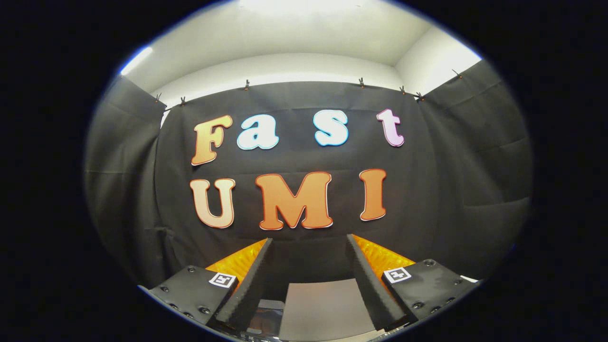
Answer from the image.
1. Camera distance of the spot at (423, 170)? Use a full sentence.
Looking through the camera, the spot at (423, 170) is about 31.3 in away.
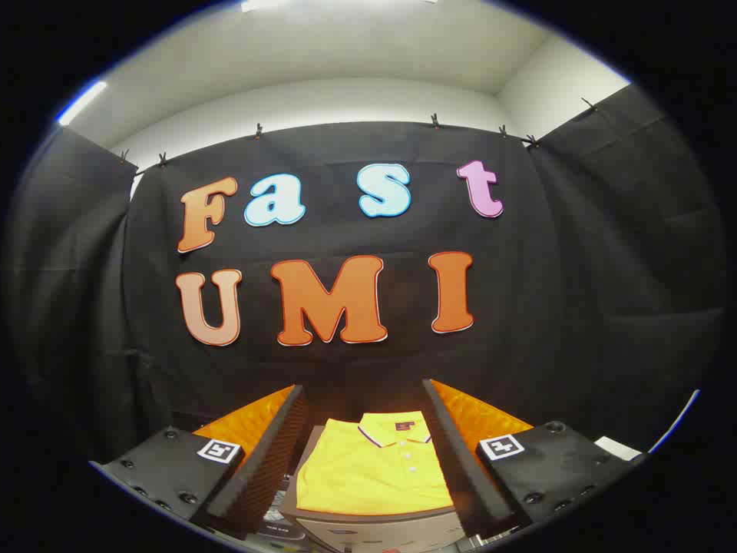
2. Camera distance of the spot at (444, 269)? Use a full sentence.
Looking through the camera, the spot at (444, 269) is about 34.4 in away.
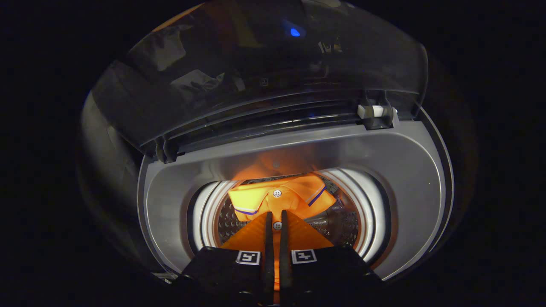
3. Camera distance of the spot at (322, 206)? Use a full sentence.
Looking through the camera, the spot at (322, 206) is about 5.6 in away.
